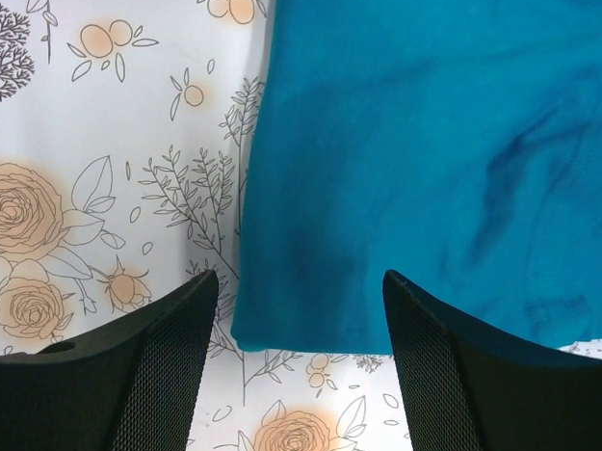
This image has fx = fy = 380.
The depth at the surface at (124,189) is 16.1 centimeters.
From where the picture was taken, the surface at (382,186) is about 17.0 centimeters away.
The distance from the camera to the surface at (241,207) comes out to 17.3 centimeters.
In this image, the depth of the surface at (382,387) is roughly 20.3 centimeters.
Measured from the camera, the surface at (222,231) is 17.3 centimeters away.
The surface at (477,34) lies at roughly 17.1 centimeters from the camera.
